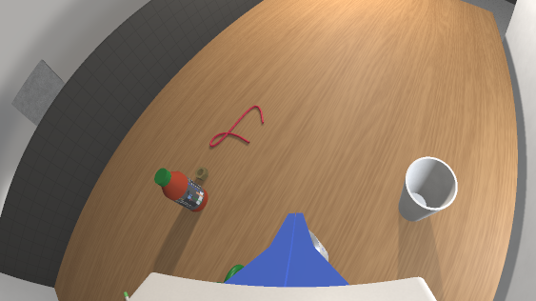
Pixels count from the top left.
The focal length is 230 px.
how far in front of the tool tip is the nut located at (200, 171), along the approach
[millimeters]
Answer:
Something like 296 millimeters.
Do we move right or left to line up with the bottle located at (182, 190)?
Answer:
I'd say left.
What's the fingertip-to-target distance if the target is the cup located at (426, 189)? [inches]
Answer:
Estimated at 10.5 inches.
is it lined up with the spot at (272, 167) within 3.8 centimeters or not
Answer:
No.
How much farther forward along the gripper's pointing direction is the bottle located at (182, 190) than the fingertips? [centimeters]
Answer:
Estimated 18.7 centimeters.
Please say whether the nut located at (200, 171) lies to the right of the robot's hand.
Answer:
No.
